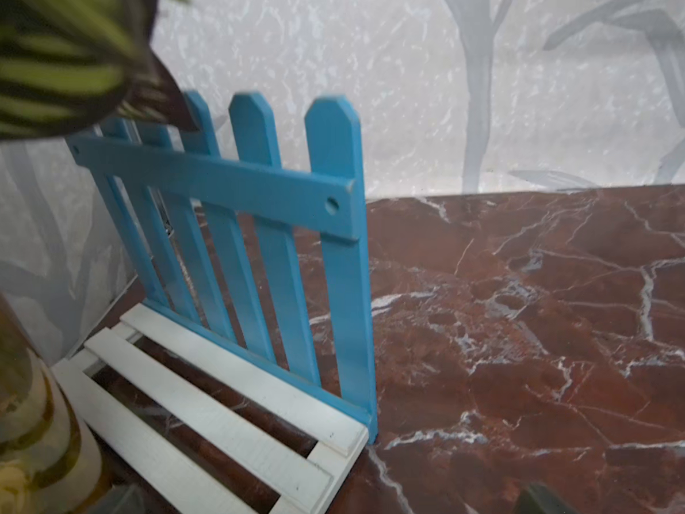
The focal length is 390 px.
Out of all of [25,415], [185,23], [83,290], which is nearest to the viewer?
[25,415]

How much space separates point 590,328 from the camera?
27.0 cm

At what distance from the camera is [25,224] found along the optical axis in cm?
33.6

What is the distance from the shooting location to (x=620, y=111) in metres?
0.430

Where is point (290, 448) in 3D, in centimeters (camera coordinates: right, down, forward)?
(-2.9, 9.7, 20.2)

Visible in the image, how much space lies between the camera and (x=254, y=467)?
190mm

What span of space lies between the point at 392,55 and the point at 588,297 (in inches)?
11.41

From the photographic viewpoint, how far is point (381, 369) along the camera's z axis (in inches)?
10.05

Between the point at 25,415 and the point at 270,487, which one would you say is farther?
the point at 270,487

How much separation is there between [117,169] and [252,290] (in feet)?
0.330

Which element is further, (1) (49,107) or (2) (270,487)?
(2) (270,487)

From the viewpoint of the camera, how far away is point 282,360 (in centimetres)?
26.9

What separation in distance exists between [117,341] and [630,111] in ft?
1.732

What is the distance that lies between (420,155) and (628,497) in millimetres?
364

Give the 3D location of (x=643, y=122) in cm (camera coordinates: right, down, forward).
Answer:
(31.5, -13.0, 43.3)

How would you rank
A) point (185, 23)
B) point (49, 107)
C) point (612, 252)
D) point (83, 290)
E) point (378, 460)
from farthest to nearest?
point (185, 23) → point (83, 290) → point (612, 252) → point (378, 460) → point (49, 107)

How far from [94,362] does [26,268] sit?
0.478 feet

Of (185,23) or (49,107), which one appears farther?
(185,23)

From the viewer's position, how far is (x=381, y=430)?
220 mm

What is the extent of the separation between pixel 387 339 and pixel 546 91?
1.046 feet

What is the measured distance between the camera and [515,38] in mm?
407

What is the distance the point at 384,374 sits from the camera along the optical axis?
0.826 feet

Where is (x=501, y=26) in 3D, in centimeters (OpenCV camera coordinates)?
(15.5, -21.0, 40.4)
